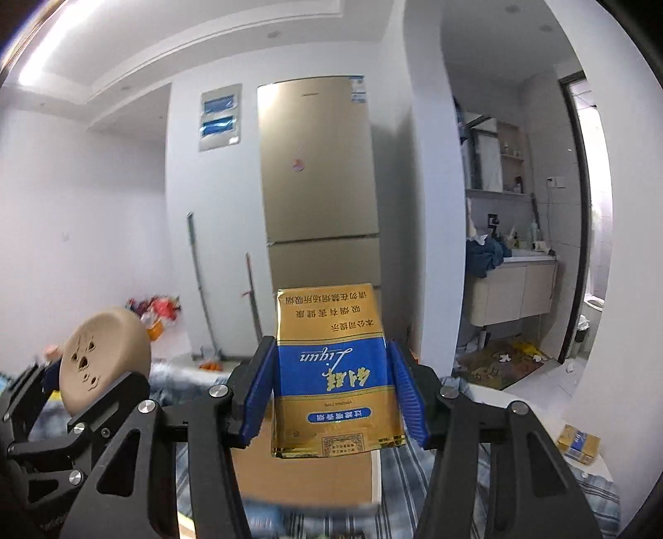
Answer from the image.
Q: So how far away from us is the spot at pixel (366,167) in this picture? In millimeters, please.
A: 1086 mm from the camera.
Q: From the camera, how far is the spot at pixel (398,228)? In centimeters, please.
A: 163.7 cm.
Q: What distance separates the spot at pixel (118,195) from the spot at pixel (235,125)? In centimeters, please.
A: It comes to 197.8 cm.
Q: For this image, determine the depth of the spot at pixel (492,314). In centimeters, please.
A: Roughly 133.0 cm from the viewpoint.
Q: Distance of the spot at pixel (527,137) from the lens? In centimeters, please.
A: I'd say 140.3 cm.
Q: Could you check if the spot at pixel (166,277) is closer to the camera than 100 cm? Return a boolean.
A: false
